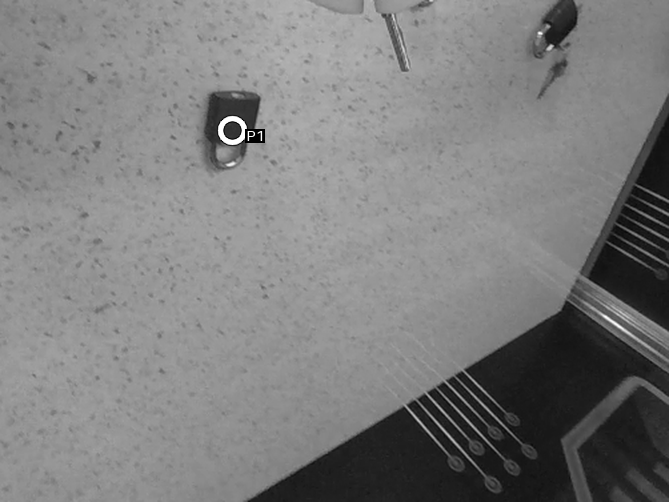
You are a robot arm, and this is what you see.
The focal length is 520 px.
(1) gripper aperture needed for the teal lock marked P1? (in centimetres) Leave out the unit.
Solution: 2.4
